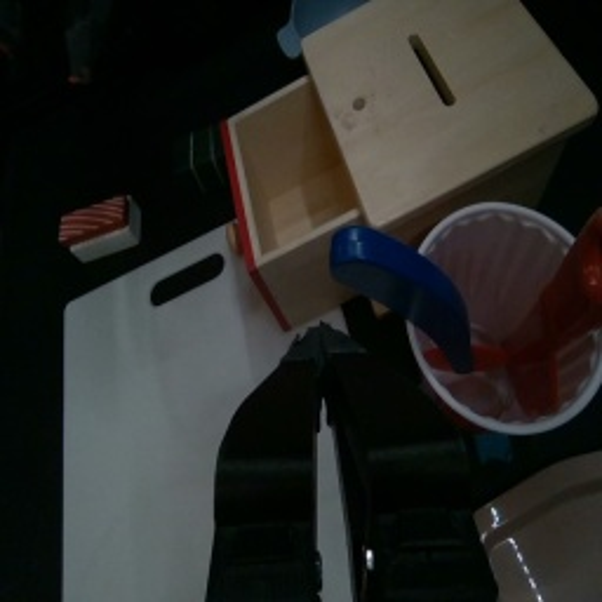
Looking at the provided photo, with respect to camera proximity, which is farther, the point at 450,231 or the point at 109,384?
the point at 109,384

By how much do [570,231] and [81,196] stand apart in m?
0.543

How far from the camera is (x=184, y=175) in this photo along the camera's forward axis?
403 mm

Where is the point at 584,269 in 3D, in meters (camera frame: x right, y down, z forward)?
(0.105, -0.011, 0.137)

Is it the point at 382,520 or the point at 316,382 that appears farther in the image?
the point at 316,382

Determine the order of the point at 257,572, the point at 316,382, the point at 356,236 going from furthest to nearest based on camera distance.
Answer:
the point at 356,236 > the point at 316,382 > the point at 257,572

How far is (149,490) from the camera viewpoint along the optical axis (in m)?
0.329

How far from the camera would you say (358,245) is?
179 millimetres

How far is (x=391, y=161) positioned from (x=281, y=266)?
0.097 m

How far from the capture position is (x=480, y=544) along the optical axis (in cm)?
7.0

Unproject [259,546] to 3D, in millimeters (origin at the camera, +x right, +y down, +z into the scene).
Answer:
(-8, 34, 70)

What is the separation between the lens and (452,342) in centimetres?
23.5

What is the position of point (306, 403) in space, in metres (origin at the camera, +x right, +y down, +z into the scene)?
(0.001, 0.017, 0.090)

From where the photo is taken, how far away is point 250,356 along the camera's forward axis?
350 millimetres

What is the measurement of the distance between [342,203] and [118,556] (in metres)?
0.320

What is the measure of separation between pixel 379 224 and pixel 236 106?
0.965 ft

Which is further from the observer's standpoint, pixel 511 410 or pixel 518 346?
pixel 511 410

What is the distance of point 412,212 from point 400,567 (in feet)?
0.666

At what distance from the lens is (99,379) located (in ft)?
1.233

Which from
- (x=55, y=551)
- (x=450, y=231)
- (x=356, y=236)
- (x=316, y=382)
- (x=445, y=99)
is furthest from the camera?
(x=55, y=551)

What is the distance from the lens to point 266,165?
370mm

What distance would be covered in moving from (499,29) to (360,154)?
0.415 feet

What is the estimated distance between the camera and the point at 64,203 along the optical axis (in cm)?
47.3
